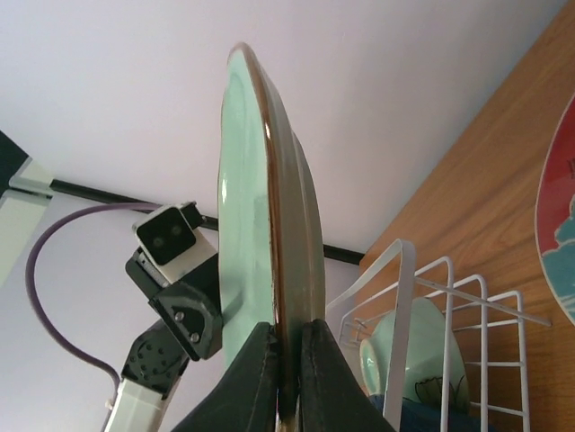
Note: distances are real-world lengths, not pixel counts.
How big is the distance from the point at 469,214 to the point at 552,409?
0.728 ft

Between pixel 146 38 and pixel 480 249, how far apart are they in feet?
1.628

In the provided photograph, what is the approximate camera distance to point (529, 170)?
0.312m

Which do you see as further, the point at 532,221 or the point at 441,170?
the point at 441,170

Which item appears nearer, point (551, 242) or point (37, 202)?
point (551, 242)

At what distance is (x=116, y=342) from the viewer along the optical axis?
0.893 metres

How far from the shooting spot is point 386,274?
68.1 centimetres

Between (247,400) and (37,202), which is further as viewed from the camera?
(37,202)

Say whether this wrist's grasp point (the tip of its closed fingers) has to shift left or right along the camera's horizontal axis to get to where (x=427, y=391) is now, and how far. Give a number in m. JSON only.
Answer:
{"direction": "right", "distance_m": 0.111}

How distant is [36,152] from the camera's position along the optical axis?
2.959ft

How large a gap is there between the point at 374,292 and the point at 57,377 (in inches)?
31.28

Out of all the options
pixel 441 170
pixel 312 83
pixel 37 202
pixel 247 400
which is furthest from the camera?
pixel 37 202

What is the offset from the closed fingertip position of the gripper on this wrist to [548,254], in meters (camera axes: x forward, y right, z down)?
(0.133, 0.171, -0.006)

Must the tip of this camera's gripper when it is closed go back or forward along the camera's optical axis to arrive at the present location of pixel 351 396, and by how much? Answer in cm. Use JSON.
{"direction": "back", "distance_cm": 4.0}

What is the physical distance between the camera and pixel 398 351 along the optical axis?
216 millimetres

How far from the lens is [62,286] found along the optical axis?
938 millimetres

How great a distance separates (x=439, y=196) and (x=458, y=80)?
16.2 cm

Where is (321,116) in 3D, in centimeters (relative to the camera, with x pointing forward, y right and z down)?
(53.7, 5.2, -14.9)

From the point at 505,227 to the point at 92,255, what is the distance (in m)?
0.997

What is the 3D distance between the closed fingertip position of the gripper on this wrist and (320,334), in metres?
0.018

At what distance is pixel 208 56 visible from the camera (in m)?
0.482

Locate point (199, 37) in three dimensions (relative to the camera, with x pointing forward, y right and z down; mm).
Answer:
(456, -114, -231)

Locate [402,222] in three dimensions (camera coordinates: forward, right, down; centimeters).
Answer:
(66.8, 21.8, 1.6)

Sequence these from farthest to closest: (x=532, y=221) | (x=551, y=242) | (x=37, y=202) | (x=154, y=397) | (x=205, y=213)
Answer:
(x=37, y=202) > (x=205, y=213) > (x=154, y=397) > (x=532, y=221) > (x=551, y=242)

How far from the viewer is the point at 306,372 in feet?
0.221

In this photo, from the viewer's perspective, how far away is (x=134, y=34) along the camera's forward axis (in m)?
0.478

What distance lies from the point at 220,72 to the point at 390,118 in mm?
253
